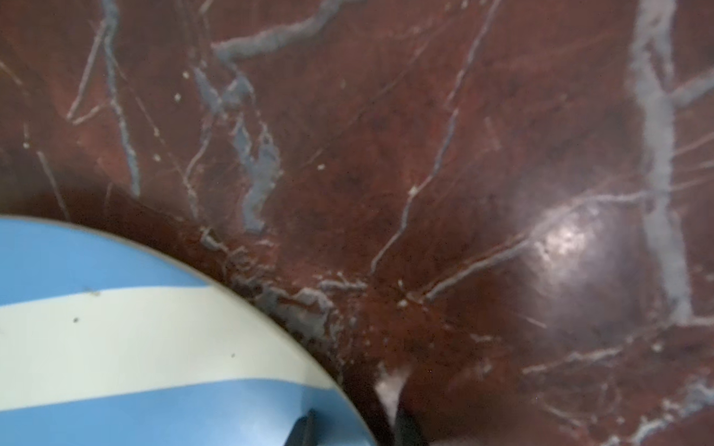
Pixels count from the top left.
What's the z-distance of point 596,28 from the camera? No need to be exact. Answer in a sentence.
I'd estimate 6cm.
depth of point 52,238
No need to be exact. Answer in a sentence.
It's roughly 9cm from the lens.
Point 553,186 is how far from the camera? No need to be exact. Tell me briefly.
About 7cm.
Distance of point 431,234 from the lens? No need to be exact. Answer in a sentence.
Its depth is about 8cm.
Please report the distance between the lens and point 278,12. No need to be exact. Tell me briefly.
Estimated at 7cm.
Determine the distance from point 431,234 to point 596,28. No need to be exact. Answer in a sentence.
I get 5cm.
How distant is point 278,12 from point 477,273? No need to be exact. Tell me briefly.
Best guess: 7cm.
